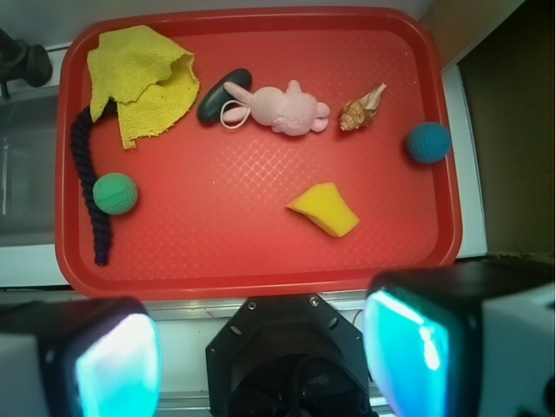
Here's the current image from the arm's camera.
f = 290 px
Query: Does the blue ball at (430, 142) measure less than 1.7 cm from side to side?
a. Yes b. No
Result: b
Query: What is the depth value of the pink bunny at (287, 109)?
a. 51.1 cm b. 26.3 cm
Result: b
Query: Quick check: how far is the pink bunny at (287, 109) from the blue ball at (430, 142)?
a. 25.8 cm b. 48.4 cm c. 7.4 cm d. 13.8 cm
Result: d
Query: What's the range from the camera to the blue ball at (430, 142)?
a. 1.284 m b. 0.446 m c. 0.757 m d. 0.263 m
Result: d
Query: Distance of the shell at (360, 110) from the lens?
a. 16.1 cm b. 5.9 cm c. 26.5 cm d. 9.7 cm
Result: c
